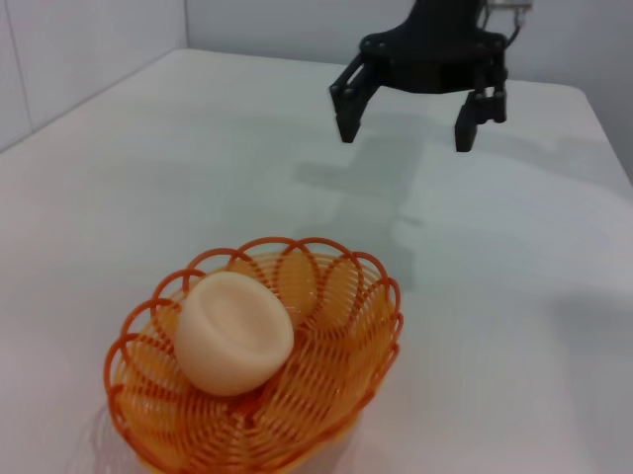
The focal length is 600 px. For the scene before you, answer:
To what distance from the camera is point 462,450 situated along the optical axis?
305 millimetres

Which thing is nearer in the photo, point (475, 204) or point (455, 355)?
point (455, 355)

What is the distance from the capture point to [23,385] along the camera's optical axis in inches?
13.01

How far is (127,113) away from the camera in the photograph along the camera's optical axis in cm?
69.0

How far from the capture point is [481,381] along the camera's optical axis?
1.138 ft

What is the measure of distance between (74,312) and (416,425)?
0.222 metres

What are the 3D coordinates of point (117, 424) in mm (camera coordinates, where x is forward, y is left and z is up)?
(244, 77, -74)

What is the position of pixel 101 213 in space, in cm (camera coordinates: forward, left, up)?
(49.3, 17.0, 2.1)

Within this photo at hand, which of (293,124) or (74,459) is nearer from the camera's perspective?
(74,459)

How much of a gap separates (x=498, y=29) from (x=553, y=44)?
0.077 meters

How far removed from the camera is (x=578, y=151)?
646mm

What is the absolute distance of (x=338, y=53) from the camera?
892 mm

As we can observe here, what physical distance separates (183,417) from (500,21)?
74.7 centimetres

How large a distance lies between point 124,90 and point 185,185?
0.922 feet

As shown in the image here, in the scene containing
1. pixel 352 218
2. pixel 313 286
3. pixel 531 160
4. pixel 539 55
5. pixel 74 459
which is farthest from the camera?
pixel 539 55

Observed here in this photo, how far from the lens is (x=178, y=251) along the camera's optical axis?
450 millimetres

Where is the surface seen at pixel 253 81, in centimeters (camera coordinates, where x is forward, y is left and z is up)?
(81.2, 7.6, 21.3)

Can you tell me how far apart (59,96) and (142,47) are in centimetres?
19.1

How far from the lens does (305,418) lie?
293 millimetres

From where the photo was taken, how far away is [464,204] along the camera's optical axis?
0.532m

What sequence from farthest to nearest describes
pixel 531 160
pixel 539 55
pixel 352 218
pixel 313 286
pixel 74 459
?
pixel 539 55, pixel 531 160, pixel 352 218, pixel 313 286, pixel 74 459

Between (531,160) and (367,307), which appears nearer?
(367,307)

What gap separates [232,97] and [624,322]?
52.3 cm
